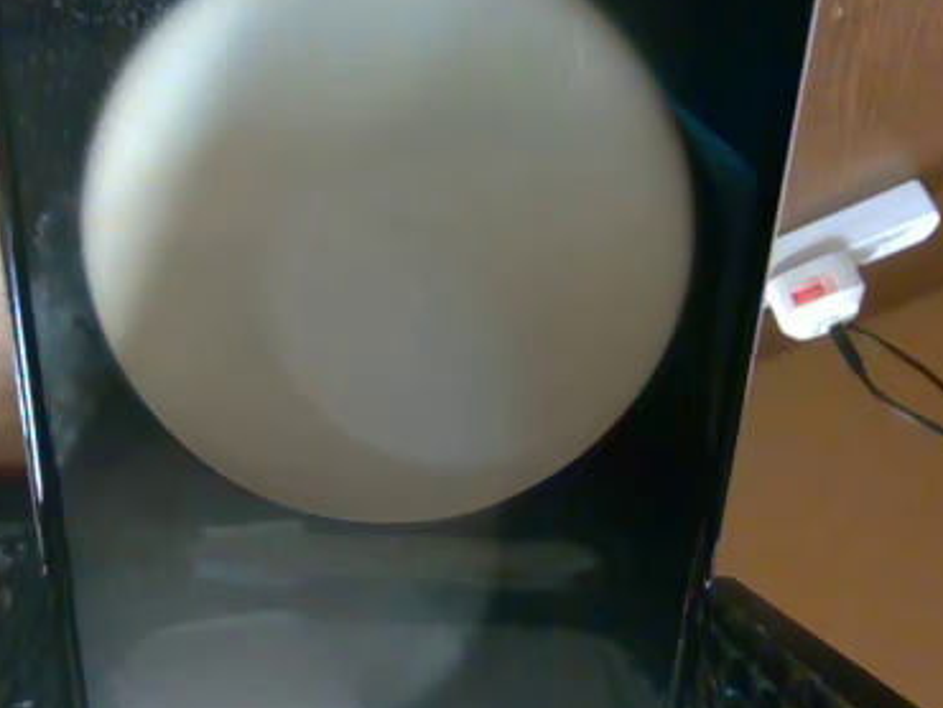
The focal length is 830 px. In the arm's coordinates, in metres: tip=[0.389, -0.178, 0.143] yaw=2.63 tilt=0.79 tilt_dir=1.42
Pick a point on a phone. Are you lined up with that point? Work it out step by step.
Phone: at (454, 643)
Where the gripper would land if lowered straight down: (382, 617)
Offset right in the picture ~ 0.007 m
Offset up in the picture ~ 0.002 m
Picture right, in the arm's axes = (cos(yaw), sin(yaw)) = (cos(2.63), sin(2.63)) = (-0.872, 0.490)
Picture up, in the arm's axes = (-sin(yaw), cos(yaw)) = (-0.490, -0.872)
Move = offset right * picture right + offset up * picture up = 0.007 * (-0.872, 0.490) + 0.002 * (-0.490, -0.872) = (-0.007, 0.002) m
Goal = tip + move = (0.389, -0.178) + (-0.007, 0.002) = (0.382, -0.176) m
Distance to move = sqrt((-0.007)**2 + 0.002**2) = 0.007 m
Lined up (within 0.02 m)? 0.007 < 0.02, so yes
